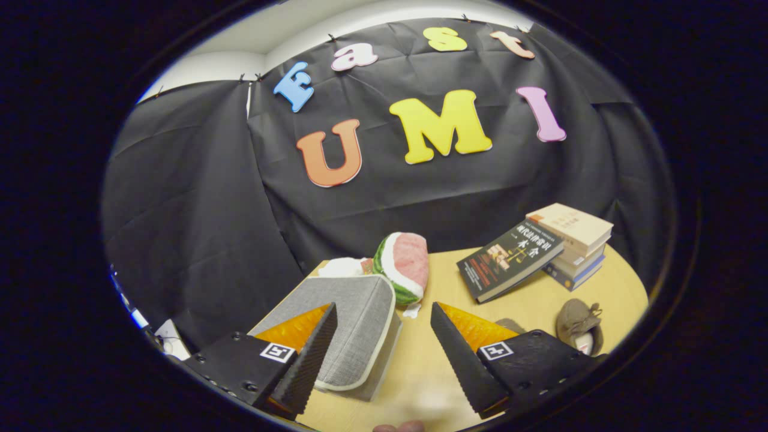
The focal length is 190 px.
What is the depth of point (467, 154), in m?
0.659
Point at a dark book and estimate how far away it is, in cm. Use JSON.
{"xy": [494, 269], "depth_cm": 41.7}
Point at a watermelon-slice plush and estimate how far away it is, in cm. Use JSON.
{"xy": [401, 264], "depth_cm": 46.5}
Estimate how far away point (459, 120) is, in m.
0.618
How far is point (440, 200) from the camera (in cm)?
73.9
